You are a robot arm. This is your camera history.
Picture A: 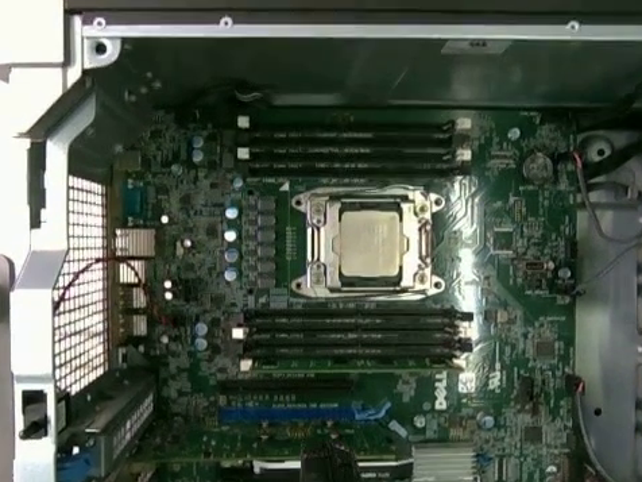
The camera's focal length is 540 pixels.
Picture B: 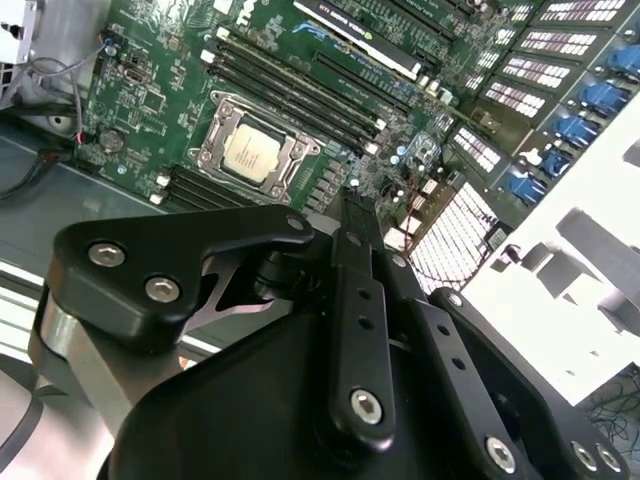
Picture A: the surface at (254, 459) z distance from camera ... 290 mm
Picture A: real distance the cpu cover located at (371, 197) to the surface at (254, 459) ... 180 mm
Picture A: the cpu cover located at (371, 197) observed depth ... 361 mm
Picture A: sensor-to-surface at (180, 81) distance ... 303 mm
